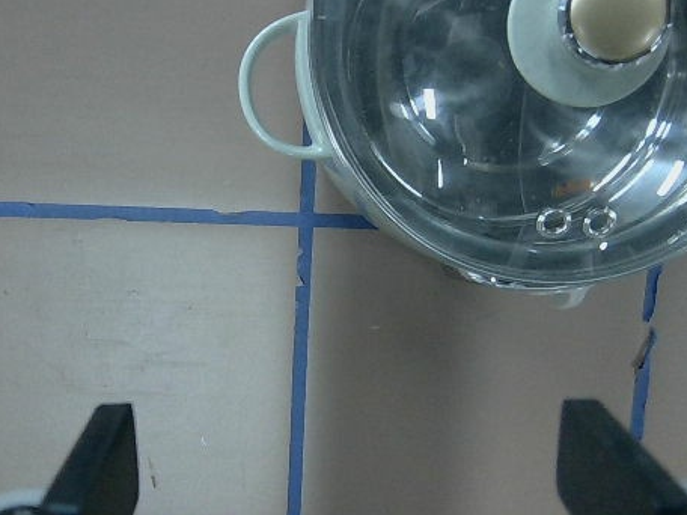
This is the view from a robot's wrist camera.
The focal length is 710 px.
What's the distance between the gripper's fingertips and the lid?
1. 12.5 cm 2. 20.0 cm
2
